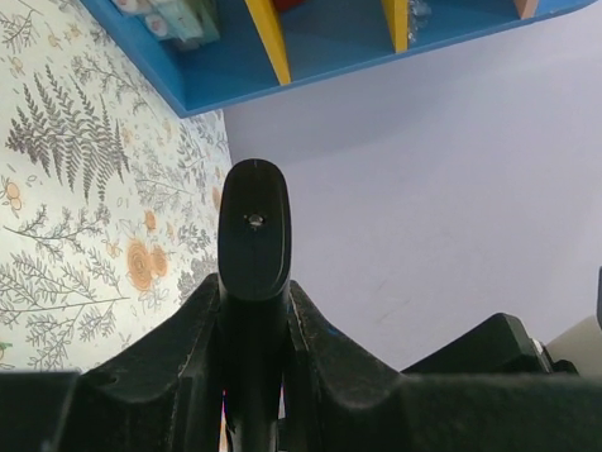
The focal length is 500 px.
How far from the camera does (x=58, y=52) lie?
13.95 inches

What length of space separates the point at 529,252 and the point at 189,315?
0.75 m

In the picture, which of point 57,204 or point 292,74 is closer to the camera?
point 57,204

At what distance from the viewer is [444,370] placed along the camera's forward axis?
21.1 cm

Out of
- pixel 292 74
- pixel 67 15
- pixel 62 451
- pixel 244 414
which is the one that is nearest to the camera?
pixel 62 451

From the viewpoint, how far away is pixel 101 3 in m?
0.42

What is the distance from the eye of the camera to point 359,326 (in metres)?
0.79

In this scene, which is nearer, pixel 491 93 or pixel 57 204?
pixel 57 204

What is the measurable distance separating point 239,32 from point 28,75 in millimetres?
341

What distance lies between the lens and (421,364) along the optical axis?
8.62 inches

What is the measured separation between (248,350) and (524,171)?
77.4 cm

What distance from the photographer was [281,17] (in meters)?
0.60

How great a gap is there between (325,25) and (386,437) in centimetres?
60.3

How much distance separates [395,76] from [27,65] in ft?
2.09

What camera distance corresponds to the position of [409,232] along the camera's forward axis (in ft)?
2.61

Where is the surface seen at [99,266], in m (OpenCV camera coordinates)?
(-0.147, 0.029, 0.349)

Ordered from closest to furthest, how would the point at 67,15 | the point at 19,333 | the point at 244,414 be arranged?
the point at 244,414 < the point at 19,333 < the point at 67,15

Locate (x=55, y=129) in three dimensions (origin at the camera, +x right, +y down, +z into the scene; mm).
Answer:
(-170, -67, 330)

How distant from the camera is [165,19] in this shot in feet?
1.62

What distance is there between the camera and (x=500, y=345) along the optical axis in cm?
20.1

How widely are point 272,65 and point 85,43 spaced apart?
239mm

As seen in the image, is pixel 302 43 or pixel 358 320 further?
pixel 358 320

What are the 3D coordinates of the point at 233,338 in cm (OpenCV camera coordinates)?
(-1.3, 2.2, 9.6)
